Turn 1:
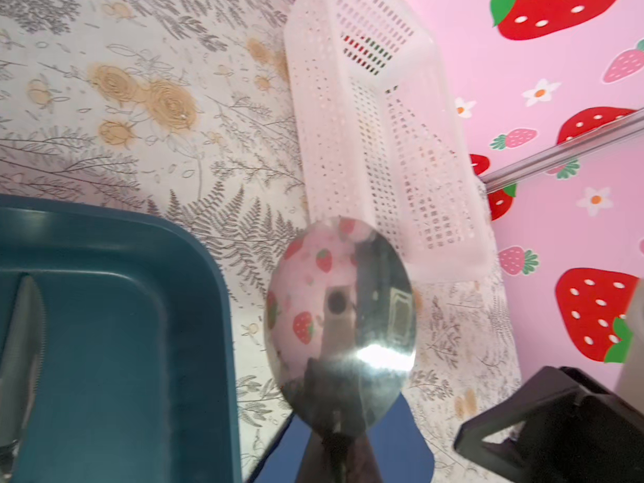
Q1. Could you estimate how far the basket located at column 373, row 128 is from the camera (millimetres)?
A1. approx. 520 millimetres

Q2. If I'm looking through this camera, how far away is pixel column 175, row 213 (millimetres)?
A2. approx. 280 millimetres

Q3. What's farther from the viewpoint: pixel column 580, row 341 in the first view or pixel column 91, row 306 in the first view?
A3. pixel column 580, row 341 in the first view

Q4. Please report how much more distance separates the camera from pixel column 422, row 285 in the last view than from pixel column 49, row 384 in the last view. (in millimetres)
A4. approx. 312 millimetres

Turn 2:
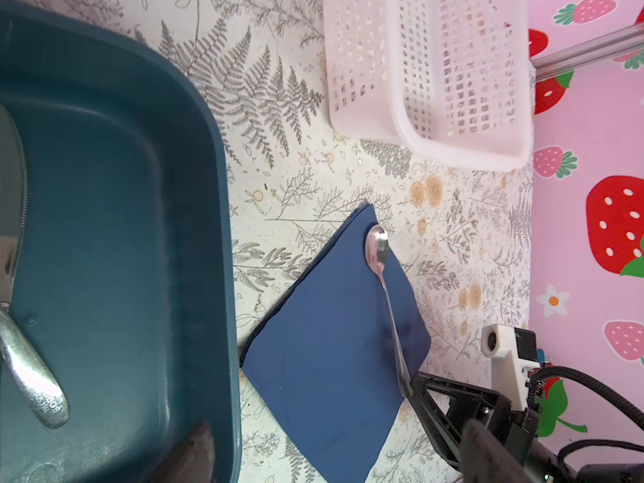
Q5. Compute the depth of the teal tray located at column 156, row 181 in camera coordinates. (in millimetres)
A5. approx. 230 millimetres

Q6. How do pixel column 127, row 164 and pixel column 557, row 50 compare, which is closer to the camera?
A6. pixel column 127, row 164

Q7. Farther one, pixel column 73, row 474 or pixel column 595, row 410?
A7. pixel column 595, row 410

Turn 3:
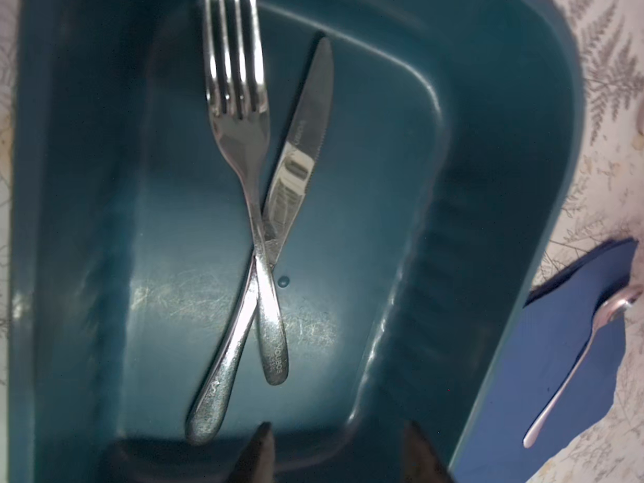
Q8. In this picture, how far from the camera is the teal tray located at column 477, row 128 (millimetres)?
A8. approx. 159 millimetres

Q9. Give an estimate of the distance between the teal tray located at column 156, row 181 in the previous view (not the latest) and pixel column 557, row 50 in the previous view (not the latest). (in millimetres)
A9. approx. 870 millimetres

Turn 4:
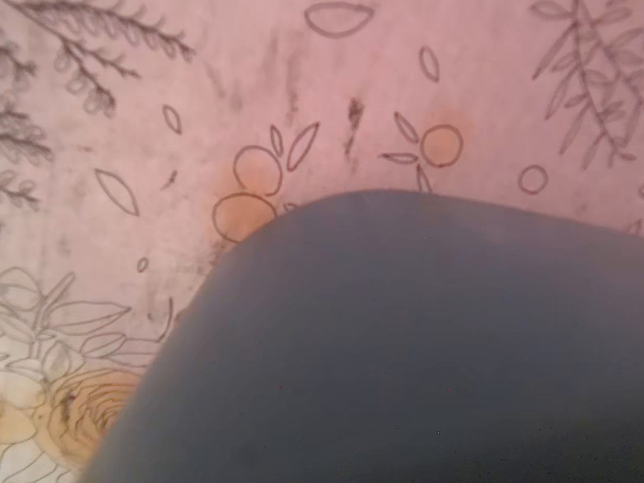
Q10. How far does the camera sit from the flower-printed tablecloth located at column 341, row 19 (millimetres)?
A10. approx. 60 millimetres

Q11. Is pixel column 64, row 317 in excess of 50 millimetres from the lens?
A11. yes

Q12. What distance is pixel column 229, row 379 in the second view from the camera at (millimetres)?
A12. approx. 194 millimetres

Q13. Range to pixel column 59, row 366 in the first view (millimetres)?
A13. approx. 206 millimetres

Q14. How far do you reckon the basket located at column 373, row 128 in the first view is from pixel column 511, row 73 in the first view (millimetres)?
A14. approx. 306 millimetres

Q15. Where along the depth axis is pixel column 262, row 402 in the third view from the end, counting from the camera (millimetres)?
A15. approx. 284 millimetres

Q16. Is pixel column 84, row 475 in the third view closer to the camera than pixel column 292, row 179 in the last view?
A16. no

